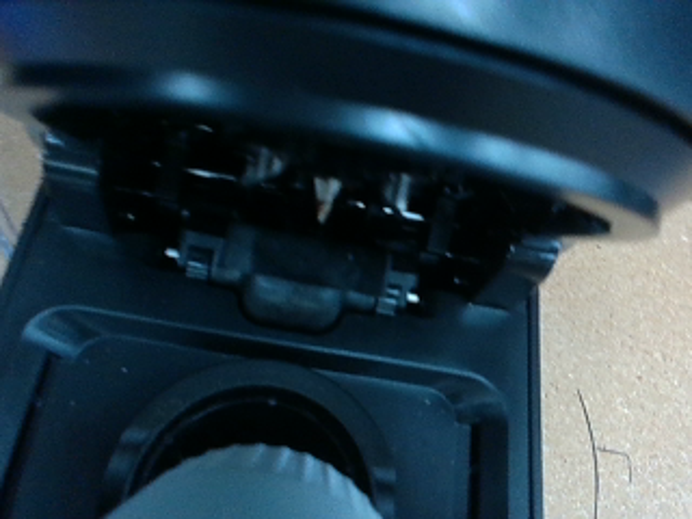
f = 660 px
The estimated depth of the spot at pixel column 526, row 340 from the camera is 16 centimeters.
Looking at the spot at pixel column 444, row 256 and the spot at pixel column 122, row 303, the one further back is the spot at pixel column 444, row 256.
From the viewpoint of this photo, the spot at pixel column 104, row 161 is 13 centimeters away.
The Euclidean distance from the spot at pixel column 526, row 340 to the spot at pixel column 40, row 301 measures 11 centimeters.
Depth comparison of the spot at pixel column 621, row 481 and the spot at pixel column 550, row 236: the farther is the spot at pixel column 621, row 481.
